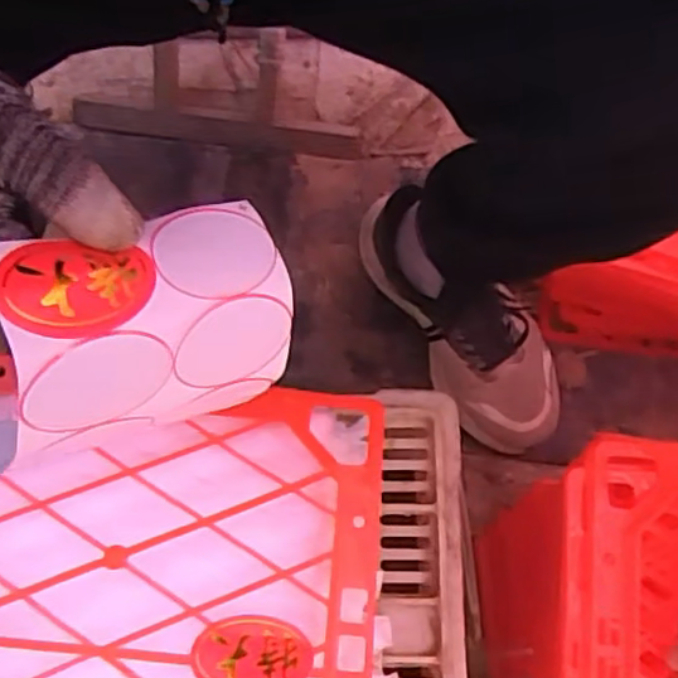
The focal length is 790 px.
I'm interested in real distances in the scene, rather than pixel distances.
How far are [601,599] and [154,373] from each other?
1.058 ft

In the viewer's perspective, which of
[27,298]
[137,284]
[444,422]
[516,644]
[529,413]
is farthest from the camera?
[529,413]

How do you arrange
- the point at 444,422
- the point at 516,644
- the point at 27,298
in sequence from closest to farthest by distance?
the point at 27,298
the point at 444,422
the point at 516,644

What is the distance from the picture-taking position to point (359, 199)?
0.86 metres

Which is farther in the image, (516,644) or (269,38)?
(269,38)

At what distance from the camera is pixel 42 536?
401 millimetres

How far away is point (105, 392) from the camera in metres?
0.28

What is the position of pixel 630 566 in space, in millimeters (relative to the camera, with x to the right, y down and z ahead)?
(172, 134, 472)

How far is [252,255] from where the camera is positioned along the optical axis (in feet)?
1.06

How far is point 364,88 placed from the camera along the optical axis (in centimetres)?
89.6

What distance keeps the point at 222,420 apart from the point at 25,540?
11.4 centimetres

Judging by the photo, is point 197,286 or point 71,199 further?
point 197,286

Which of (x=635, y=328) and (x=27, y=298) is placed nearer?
(x=27, y=298)

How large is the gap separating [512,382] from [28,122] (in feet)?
1.87

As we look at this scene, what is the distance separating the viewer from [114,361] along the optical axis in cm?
28.0

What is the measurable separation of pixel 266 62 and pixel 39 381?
2.094ft

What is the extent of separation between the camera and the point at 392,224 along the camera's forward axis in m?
0.74

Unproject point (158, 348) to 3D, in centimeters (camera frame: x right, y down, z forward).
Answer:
(-6.6, 0.3, 29.1)

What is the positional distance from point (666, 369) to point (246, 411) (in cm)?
57.0

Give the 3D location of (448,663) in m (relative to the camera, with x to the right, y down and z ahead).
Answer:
(0.066, 0.198, 0.486)

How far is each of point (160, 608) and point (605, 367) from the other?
584 mm

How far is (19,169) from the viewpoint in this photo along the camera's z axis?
265 millimetres

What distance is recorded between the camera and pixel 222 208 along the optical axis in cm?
32.5
